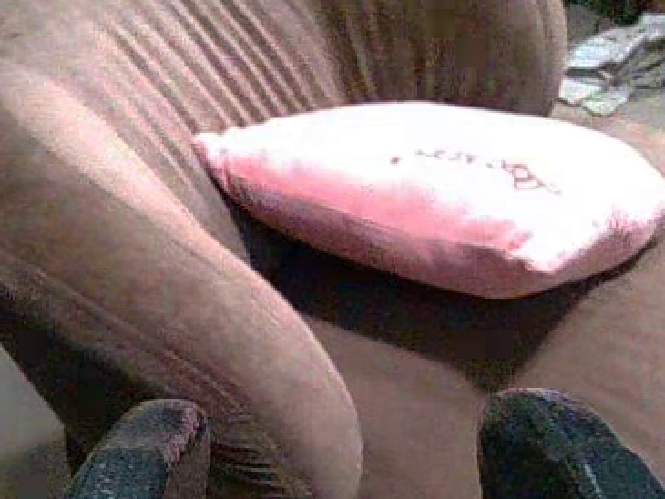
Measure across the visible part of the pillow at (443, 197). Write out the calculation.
Real size ≈ 40.7 cm
Edges: (206, 164), (656, 227)
Size in the image = √((656 - 206)² + (227 - 164)²) = 454 px
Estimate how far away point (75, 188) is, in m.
0.474
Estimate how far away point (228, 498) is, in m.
0.498
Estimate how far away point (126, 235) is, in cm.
45.8
